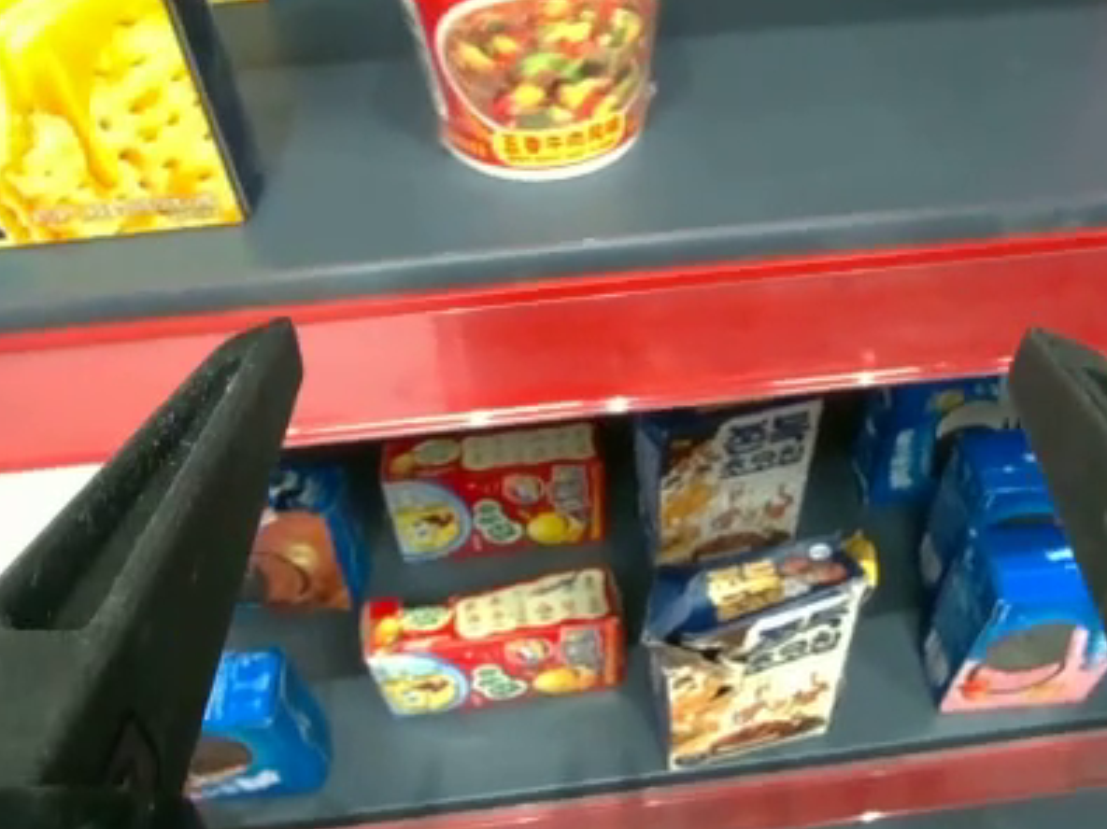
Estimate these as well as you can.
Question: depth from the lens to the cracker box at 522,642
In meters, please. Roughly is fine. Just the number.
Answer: 0.54

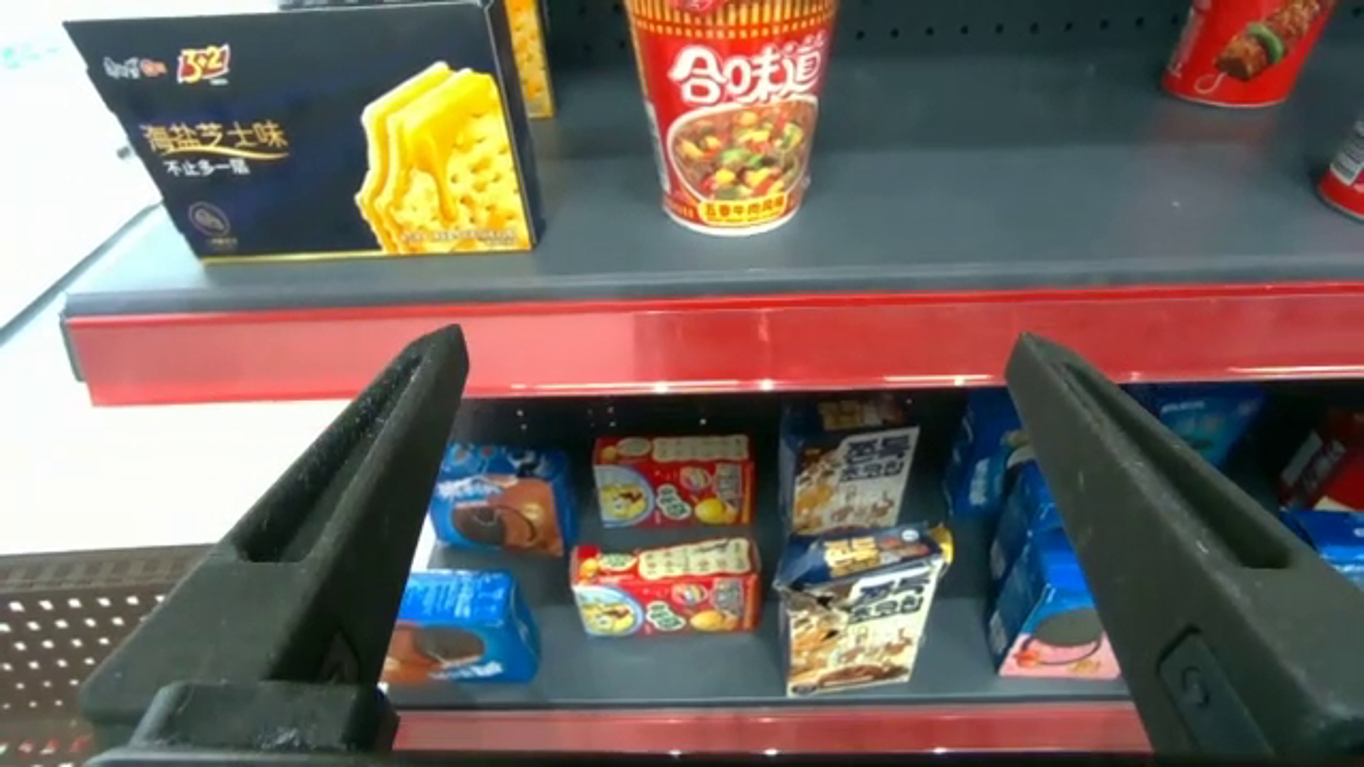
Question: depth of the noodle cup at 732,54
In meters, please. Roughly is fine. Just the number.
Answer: 0.27

